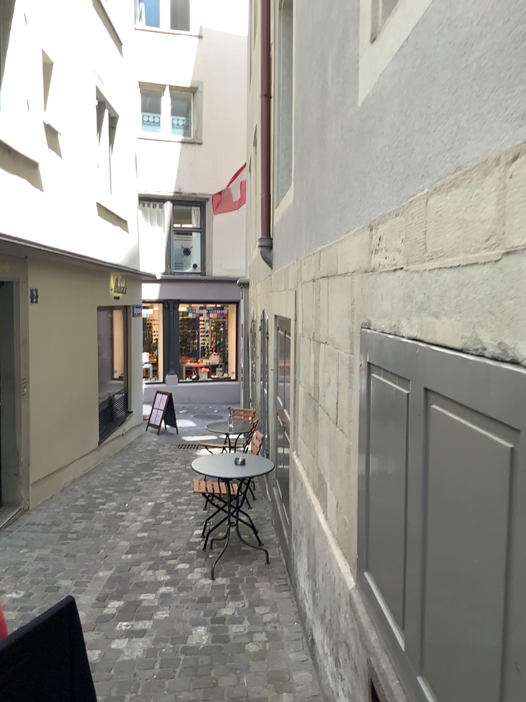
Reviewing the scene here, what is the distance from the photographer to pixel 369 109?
5.92ft

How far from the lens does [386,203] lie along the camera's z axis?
1.62 m

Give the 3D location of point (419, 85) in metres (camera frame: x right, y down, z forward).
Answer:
(0.36, -0.61, 1.36)

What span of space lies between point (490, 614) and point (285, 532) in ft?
11.5

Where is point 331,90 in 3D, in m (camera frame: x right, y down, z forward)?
(0.28, -1.07, 2.43)

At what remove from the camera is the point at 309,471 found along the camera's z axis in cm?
298

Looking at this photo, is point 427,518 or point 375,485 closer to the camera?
point 427,518

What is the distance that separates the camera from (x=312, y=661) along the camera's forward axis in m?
2.72

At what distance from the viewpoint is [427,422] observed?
1272mm

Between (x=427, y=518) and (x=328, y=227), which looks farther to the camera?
(x=328, y=227)

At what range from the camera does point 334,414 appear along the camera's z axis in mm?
2344

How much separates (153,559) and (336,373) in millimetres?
2714

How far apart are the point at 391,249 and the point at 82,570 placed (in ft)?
11.6

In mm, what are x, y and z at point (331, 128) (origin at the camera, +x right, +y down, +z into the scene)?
(280, -912, 2422)

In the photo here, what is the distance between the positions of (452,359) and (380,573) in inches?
31.8

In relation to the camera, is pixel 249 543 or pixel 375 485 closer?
pixel 375 485

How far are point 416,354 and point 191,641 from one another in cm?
243

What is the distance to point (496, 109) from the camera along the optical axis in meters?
0.96

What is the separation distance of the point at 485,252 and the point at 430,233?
295 millimetres

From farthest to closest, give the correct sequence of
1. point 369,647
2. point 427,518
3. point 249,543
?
point 249,543, point 369,647, point 427,518

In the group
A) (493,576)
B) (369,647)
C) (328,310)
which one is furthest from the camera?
(328,310)

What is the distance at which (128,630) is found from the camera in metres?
3.22

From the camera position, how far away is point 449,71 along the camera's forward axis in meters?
1.17
